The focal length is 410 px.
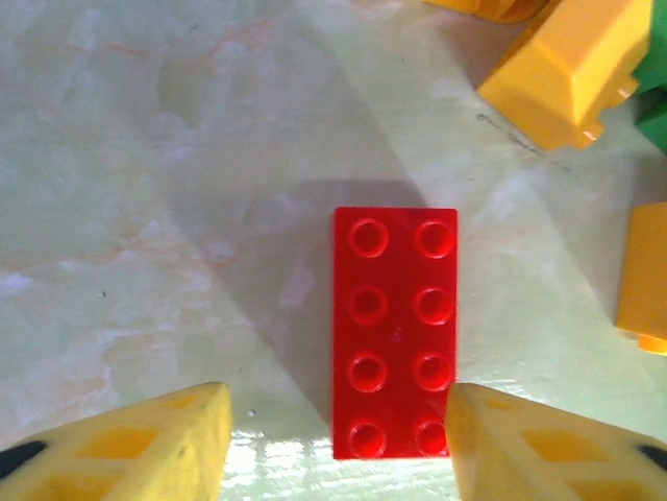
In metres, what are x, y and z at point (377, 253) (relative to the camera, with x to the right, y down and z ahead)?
(0.011, 0.001, 0.098)

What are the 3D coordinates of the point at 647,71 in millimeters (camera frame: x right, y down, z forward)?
(87, -50, 113)

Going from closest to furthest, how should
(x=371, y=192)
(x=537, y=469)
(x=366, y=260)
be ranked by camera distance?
1. (x=537, y=469)
2. (x=366, y=260)
3. (x=371, y=192)

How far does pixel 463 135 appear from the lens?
0.403 ft

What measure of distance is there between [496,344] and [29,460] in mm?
114

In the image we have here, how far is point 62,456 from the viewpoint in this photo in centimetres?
6.1

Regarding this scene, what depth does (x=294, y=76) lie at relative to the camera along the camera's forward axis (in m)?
0.119

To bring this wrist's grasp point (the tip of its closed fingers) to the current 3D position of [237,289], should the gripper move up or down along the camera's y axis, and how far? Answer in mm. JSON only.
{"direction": "up", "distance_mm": 18}

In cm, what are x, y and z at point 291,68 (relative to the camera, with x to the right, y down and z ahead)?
(-1.2, -5.3, 11.9)

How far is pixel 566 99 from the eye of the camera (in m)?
0.101

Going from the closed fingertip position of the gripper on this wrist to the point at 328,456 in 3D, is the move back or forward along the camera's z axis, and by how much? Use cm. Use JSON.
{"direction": "forward", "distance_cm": 2.5}

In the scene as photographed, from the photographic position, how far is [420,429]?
10.3cm

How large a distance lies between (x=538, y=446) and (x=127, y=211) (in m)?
0.114

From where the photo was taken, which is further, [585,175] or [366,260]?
[585,175]

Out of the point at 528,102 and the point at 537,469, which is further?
the point at 528,102

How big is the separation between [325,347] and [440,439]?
39 millimetres

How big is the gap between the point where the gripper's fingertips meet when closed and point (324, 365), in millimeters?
26

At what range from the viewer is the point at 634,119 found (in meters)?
0.126

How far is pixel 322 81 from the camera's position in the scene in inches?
4.72

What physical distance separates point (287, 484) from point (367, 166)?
97 millimetres

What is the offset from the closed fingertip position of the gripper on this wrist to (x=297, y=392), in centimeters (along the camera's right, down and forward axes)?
(-1.2, 1.2, 2.5)

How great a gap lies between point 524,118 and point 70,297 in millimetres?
140

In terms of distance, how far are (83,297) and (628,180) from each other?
16.7cm

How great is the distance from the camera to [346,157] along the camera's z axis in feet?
0.395

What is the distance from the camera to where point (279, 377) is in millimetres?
119

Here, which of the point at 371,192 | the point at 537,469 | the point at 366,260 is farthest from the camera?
the point at 371,192
